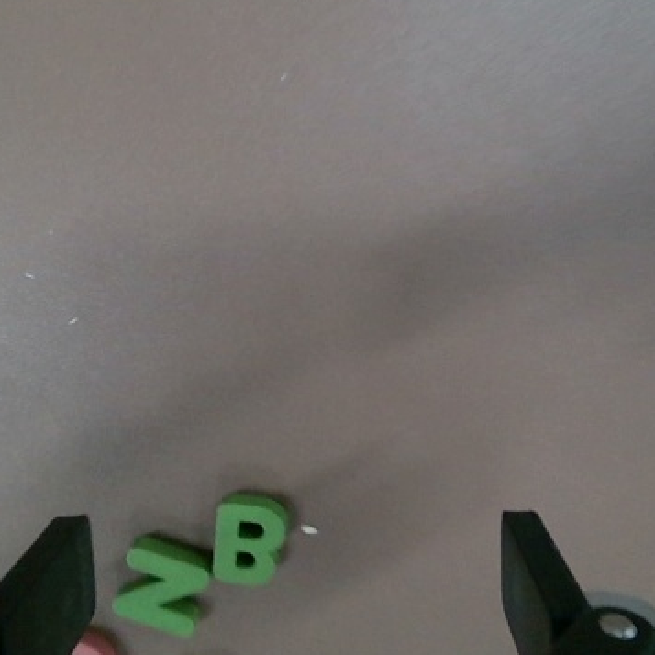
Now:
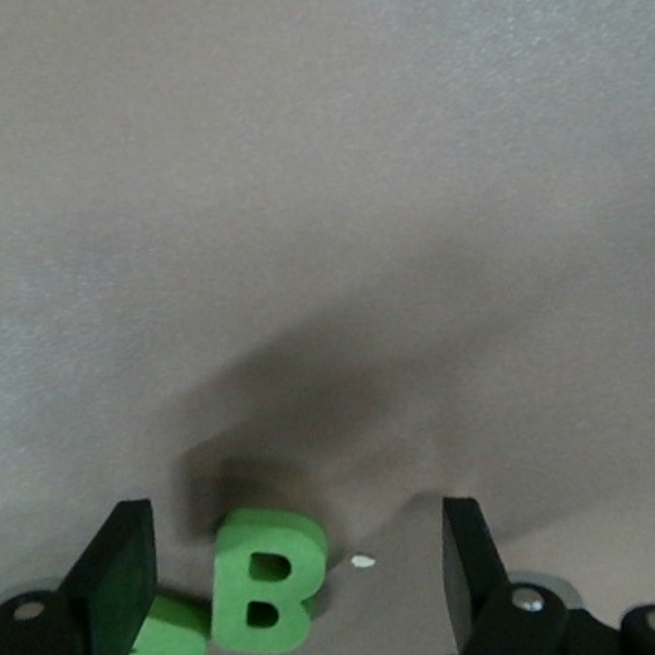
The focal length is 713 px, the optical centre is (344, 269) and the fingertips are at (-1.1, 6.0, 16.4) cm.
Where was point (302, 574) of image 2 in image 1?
[270, 536]
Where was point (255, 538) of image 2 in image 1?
[241, 512]
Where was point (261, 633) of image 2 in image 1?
[244, 572]
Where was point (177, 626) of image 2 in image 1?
[189, 564]
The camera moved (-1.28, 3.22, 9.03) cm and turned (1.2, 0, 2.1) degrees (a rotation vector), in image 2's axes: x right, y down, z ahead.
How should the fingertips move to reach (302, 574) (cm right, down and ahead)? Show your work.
Same point in image 1: (270, 536)
Lens distortion: small
With the camera's turn undone = (270, 536) rotated by (-1.2, 0, -2.1) degrees = (280, 556)
Disparity in x = 280 − 302 = -22 px
Pixels from centre = 280 − 344 = -64 px
Depth = (focal length × move right − pixels from centre × move ahead) / disparity = (713 × (-1.28) − (-64) × 9.03) / (-22) = (-912.64 − (-577.92)) / (-22) = -334.72 / (-22) = 15.2 cm
Right of the camera = (x − centre x) × depth / focal length = (302 − 344) × 15.2 / 713 = -0.9 cm
Down from the camera = (y − centre y) × depth / focal length = (574 − 269) × 15.2 / 713 = 6.5 cm
Offset = (right, down, depth) − fingertips = (-0.9, 6.5, 15.2) − (-1.1, 6.0, 16.4) = (0.2, 0.5, -1.2) cm
Between the fingers? yes
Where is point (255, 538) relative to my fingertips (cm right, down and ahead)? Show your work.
Same point in image 1: (241, 512)
Lens distortion: small
With the camera's turn undone = (241, 512) rotated by (-1.2, 0, -2.1) degrees = (250, 532)
Disparity in y = 532 − 538 = -6 px, too small to triangulate
Depth by eye ≈ 15.1 cm
Right of the camera = (x − centre x) × depth / focal length = (255 − 344) × 15.1 / 713 = -1.9 cm
Down from the camera = (y − centre y) × depth / focal length = (538 − 269) × 15.1 / 713 = 5.7 cm
Offset = (right, down, depth) − fingertips = (-1.9, 5.7, 15.1) − (-1.1, 6.0, 16.4) = (-0.8, -0.3, -1.3) cm
Between the fingers? yes
